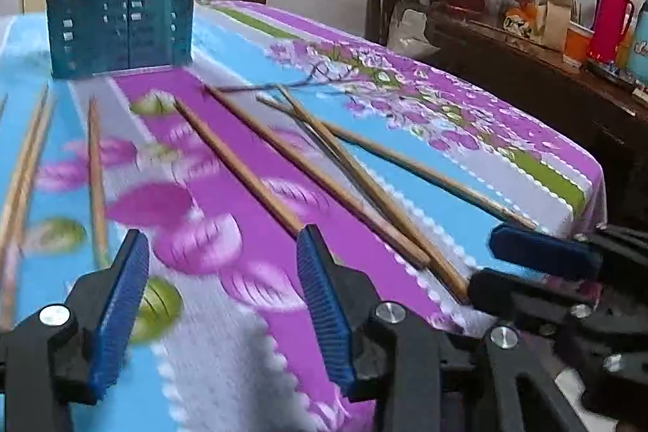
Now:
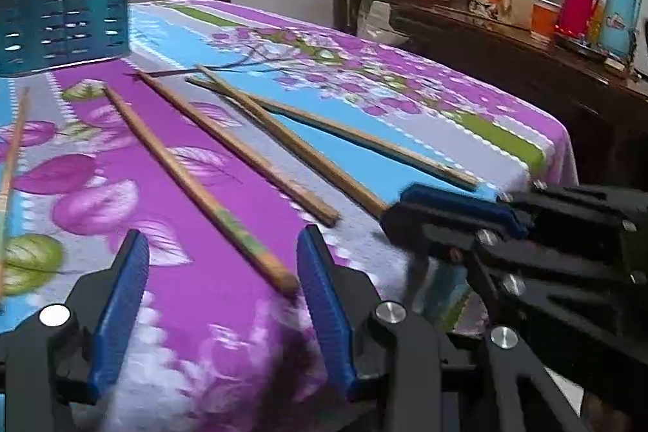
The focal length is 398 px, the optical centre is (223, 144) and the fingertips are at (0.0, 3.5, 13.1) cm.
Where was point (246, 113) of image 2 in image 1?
[326, 144]
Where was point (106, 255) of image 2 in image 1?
[225, 302]
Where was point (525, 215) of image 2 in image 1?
[598, 255]
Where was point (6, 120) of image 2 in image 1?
[76, 134]
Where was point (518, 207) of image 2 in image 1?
[592, 248]
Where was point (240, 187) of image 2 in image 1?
[337, 228]
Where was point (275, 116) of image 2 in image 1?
[352, 147]
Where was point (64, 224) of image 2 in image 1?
[171, 263]
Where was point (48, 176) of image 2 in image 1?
[140, 206]
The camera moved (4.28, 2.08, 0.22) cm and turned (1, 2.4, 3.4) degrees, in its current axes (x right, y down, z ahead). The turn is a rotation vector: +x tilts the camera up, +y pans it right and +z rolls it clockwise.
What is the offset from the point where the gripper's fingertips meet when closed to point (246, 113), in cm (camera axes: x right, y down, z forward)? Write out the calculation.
Match in image 1: (326, 144)
Lens distortion: small
Corrected for the turn = (326, 144) rotated by (-1, -2.4, -3.4) degrees = (308, 145)
Disparity in x = 308 - 246 = 62 px
Pixels from centre = 308 - 223 = 85 px
Depth = (focal length · move right - pixels from centre · move ahead) / disparity = (398 · 4.28 - 85 · 0.22) / 62 = (1703.44 - 18.7) / 62 = 1684.74 / 62 = 27.2 cm
Right of the camera = (x - centre x) · depth / focal length = (246 - 223) · 27.2 / 398 = 1.6 cm
Down from the camera = (y - centre y) · depth / focal length = (113 - 144) · 27.2 / 398 = -2.1 cm
From the fingertips = (right, down, depth) - fingertips = (1.6, -2.1, 27.2) - (0.0, 3.5, 13.1) = (1.6, -5.6, 14.1) cm
Between the fingers? no
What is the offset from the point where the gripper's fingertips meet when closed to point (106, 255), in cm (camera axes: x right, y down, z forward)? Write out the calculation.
Match in image 1: (225, 302)
Lens distortion: small
Corrected for the turn = (225, 302) rotated by (-1, -2.4, -3.4) degrees = (218, 310)
Disparity in x = 218 - 106 = 112 px
Pixels from centre = 218 - 223 = -5 px
Depth = (focal length · move right - pixels from centre · move ahead) / disparity = (398 · 4.28 - (-5) · 0.22) / 112 = (1703.44 - (-1.1)) / 112 = 1704.54 / 112 = 15.2 cm
Right of the camera ≈ -4.8 cm
Down from the camera ≈ 4.5 cm
From the fingertips = (right, down, depth) - fingertips = (-4.8, 4.5, 15.2) - (0.0, 3.5, 13.1) = (-4.8, 1.0, 2.1) cm
Between the fingers? no
